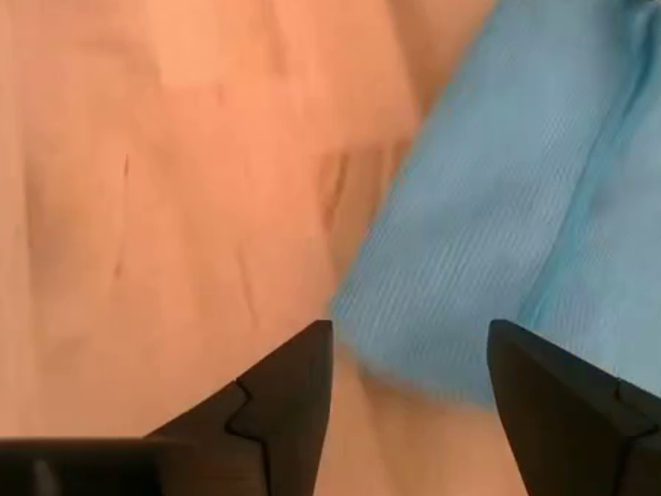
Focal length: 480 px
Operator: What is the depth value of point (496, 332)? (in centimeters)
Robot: 10.4 cm
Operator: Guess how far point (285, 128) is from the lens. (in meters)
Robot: 0.177 m
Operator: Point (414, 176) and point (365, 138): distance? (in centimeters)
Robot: 2.6 cm
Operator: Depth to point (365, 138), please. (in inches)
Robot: 7.0 in
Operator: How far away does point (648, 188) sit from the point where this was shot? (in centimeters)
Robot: 18.4 cm
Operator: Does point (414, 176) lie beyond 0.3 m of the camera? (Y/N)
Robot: N
